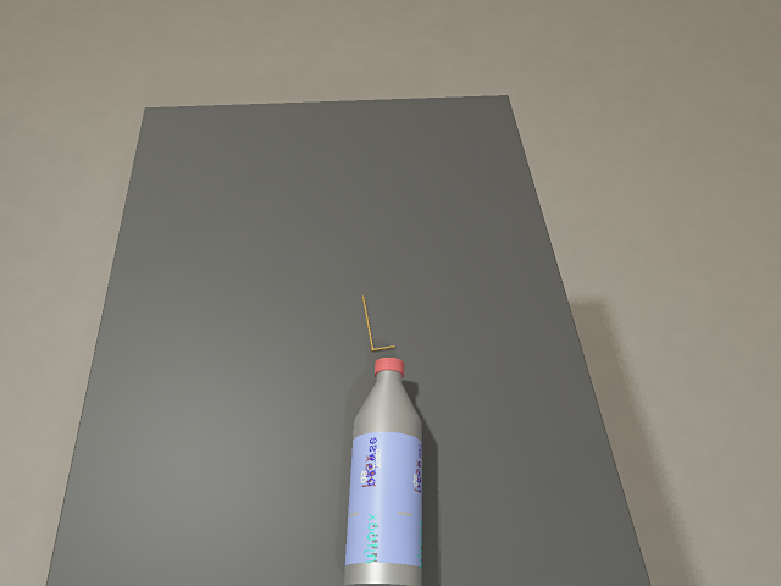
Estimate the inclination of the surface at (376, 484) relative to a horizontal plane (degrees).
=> 16
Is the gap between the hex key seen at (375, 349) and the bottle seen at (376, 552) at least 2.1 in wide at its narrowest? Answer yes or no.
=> No
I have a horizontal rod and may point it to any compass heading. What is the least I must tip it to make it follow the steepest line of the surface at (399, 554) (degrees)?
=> 23
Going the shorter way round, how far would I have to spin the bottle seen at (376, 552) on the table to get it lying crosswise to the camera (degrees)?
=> 88
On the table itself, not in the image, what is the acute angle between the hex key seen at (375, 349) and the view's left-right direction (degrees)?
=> 80
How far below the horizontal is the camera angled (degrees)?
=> 58
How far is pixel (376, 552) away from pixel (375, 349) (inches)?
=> 8.7
